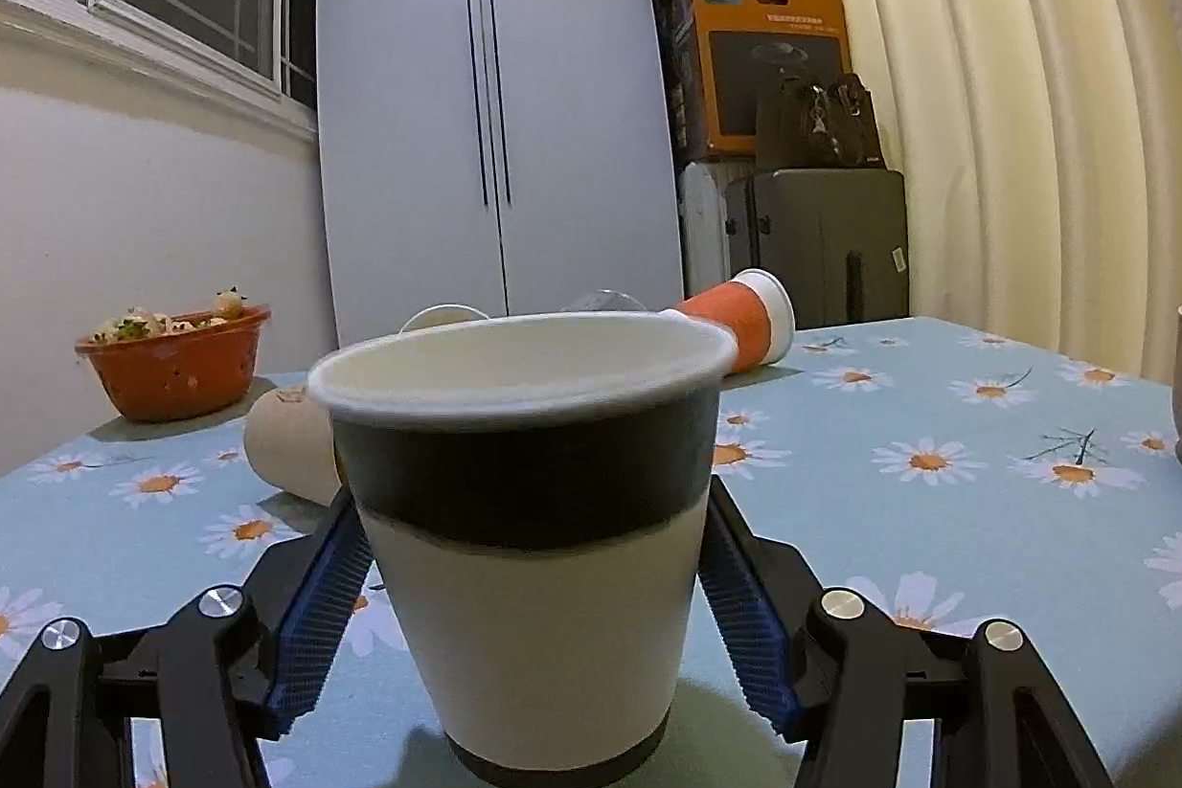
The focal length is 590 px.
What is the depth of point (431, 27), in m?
1.531
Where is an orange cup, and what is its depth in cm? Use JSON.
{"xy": [753, 305], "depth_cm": 39.3}
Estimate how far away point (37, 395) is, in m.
0.560
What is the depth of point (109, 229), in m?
0.733
